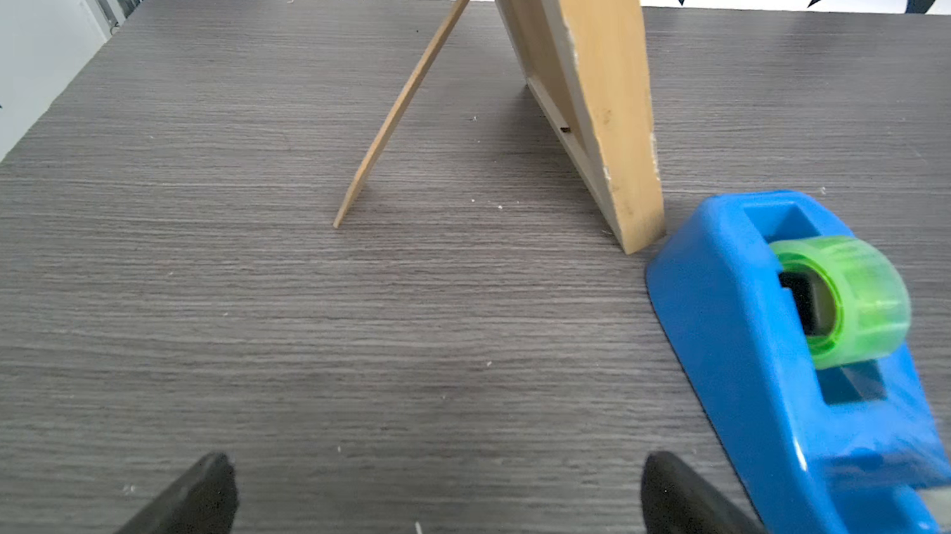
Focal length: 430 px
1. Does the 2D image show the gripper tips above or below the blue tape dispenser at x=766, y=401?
Below
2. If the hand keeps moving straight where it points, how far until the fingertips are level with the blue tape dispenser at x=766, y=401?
Approx. 4.0 cm
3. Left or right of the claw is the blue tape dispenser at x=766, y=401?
Right
